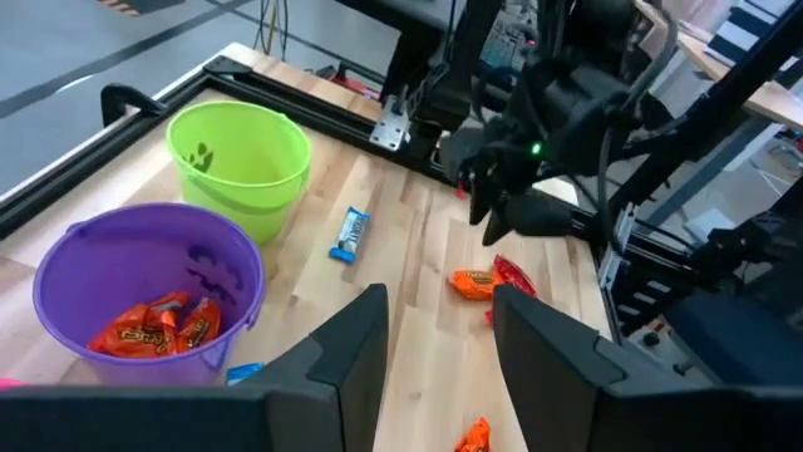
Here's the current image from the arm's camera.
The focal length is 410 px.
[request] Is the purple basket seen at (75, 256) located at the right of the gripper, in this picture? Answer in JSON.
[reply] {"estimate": false}
